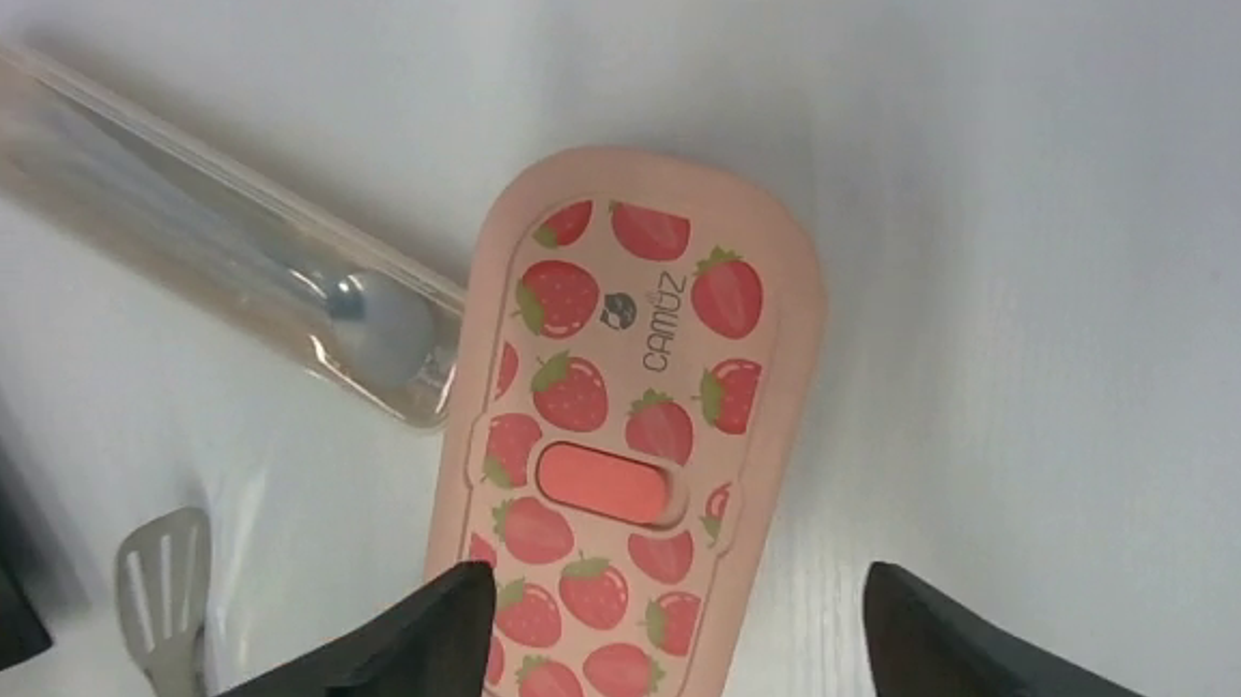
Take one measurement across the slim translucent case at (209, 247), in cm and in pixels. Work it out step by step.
True size ≈ 5.0 cm
Opposite edges: (183, 294), (251, 172)
Size in pixels = √((251 − 183)² + (294 − 172)²) = 140 px
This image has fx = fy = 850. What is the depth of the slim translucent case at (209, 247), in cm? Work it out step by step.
Distance from the camera = focal length × true size ÷ size in pixels = 850 × 5.0 ÷ 140 = 30.4 cm
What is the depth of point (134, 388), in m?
0.32
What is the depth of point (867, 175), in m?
0.27
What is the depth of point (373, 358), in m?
0.29
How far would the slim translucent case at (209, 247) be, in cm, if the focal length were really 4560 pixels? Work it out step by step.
Distance from the camera = focal length × true size ÷ size in pixels = 4560 × 5.0 ÷ 140 = 162.9 cm
